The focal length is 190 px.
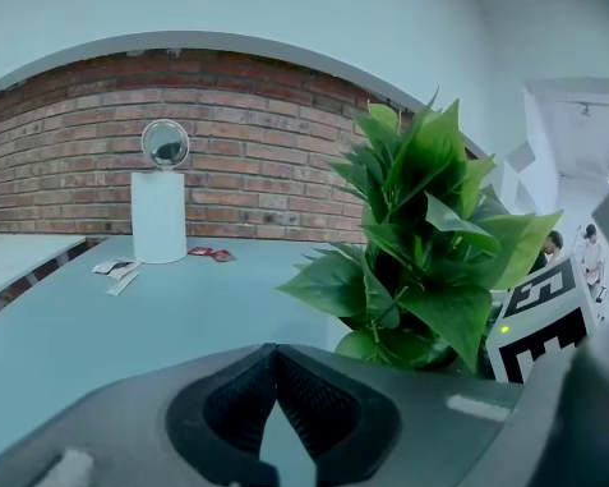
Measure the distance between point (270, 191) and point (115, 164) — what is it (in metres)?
0.557

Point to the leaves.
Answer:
[429, 249]

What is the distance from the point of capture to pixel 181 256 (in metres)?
0.421

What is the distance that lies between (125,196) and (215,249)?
388 mm

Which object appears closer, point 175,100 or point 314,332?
point 314,332

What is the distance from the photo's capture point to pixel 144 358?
6.01 inches

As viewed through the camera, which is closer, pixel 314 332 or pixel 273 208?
pixel 314 332

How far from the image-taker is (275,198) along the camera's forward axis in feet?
2.250

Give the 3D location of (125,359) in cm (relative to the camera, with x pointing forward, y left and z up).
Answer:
(14.0, 19.9, -13.4)

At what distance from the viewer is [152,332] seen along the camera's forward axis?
19.1 cm

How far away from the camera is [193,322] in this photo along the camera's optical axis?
23.3cm

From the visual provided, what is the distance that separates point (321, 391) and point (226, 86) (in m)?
0.783

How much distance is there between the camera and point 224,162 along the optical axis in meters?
0.584

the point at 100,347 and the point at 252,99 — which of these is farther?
the point at 252,99

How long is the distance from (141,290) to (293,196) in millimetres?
572

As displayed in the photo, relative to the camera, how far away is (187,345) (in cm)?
19.3

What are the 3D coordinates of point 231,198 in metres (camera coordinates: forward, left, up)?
(0.626, 0.248, 0.158)

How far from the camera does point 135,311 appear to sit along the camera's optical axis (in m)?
0.215
